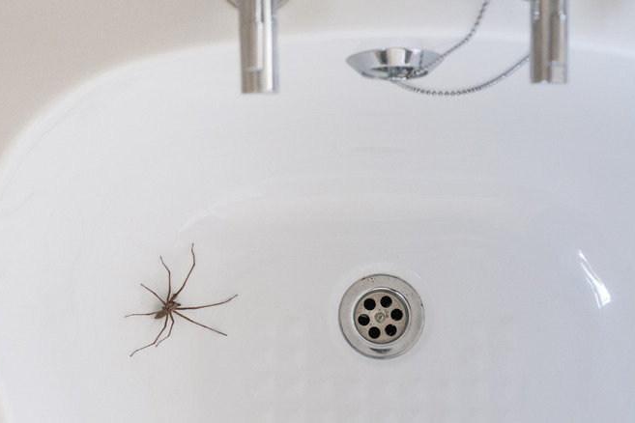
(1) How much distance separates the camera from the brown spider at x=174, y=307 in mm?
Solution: That's 628 mm.
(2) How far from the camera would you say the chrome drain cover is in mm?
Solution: Depth: 653 mm.
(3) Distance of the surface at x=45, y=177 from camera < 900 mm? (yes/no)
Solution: yes
